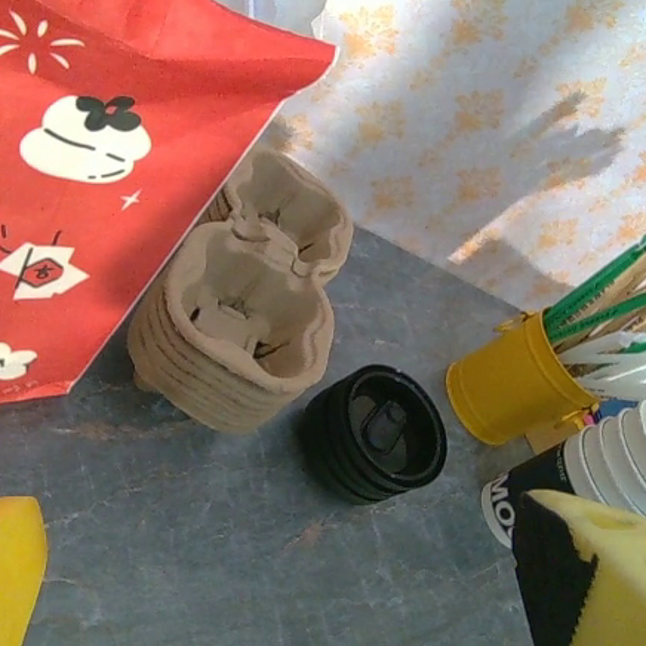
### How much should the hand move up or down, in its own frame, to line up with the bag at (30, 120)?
Up 4.8 centimeters.

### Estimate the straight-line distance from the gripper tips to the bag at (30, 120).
13.4 centimeters.

